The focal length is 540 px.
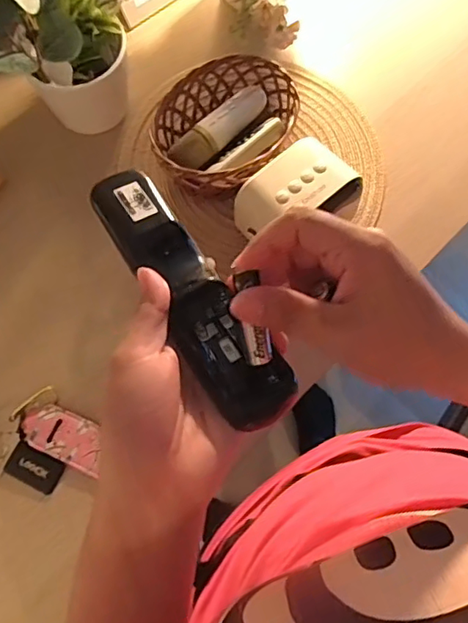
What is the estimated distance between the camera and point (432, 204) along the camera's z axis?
1.931ft

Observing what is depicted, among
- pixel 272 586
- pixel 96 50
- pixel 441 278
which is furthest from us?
pixel 441 278

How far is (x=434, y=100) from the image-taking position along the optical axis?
635 millimetres

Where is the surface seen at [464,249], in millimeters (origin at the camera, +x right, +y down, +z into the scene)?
(575, -155, 1315)

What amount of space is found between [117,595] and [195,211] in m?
0.388

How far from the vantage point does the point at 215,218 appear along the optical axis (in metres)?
0.566

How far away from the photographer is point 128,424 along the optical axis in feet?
0.847

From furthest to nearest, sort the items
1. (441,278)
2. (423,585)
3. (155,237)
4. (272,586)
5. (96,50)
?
(441,278) → (96,50) → (155,237) → (272,586) → (423,585)

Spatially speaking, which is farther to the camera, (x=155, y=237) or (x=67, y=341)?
(x=67, y=341)

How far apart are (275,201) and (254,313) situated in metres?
0.238

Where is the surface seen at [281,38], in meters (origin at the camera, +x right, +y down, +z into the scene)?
(0.051, -0.295, 0.556)

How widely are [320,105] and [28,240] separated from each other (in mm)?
357

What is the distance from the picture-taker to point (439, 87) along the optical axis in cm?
63.8

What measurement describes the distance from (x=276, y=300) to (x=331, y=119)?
0.412 meters

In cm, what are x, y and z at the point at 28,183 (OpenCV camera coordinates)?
(-21.7, -13.6, 56.5)

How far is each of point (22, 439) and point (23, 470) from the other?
27 millimetres

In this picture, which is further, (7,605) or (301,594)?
(7,605)

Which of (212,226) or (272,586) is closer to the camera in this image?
(272,586)

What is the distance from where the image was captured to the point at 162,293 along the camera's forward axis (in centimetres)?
28.9

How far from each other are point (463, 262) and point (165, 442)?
1.234 metres

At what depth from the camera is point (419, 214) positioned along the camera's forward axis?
0.587 metres

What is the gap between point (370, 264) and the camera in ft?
0.799

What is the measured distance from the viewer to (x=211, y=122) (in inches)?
21.11
